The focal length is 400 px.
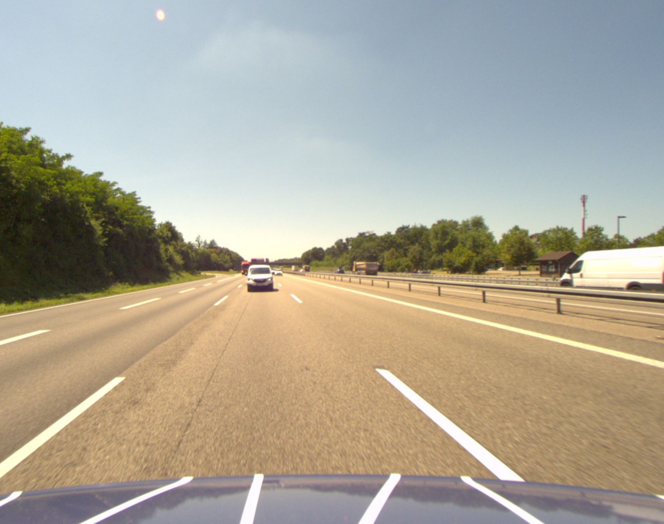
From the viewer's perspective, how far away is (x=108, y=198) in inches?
1531

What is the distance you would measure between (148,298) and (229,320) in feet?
39.4

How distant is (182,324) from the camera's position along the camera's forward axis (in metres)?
11.6

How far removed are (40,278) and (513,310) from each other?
26.0 metres

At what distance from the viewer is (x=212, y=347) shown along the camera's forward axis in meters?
8.17

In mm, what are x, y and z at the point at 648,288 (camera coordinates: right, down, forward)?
(13336, 1220, 20513)

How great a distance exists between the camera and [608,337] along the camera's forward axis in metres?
9.62

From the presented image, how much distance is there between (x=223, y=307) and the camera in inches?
652

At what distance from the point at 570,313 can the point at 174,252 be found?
66.2 metres

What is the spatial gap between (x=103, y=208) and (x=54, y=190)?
1642 centimetres

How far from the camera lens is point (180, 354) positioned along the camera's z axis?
24.5 feet

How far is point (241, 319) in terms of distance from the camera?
12.7m

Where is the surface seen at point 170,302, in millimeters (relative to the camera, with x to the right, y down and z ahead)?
(-8258, 2063, 19051)

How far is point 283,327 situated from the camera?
11083 millimetres

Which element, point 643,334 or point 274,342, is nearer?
point 274,342

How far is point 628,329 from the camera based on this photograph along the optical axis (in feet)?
35.9

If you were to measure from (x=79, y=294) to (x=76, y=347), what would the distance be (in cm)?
2021

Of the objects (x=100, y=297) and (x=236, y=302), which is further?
(x=100, y=297)

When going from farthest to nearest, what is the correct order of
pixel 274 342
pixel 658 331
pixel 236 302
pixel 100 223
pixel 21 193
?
pixel 100 223, pixel 21 193, pixel 236 302, pixel 658 331, pixel 274 342

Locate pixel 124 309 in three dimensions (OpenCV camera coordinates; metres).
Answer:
(-8.97, 2.04, 15.82)

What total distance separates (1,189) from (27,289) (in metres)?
6.16

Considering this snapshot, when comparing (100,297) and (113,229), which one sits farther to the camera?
(113,229)

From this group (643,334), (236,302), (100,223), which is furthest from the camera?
(100,223)
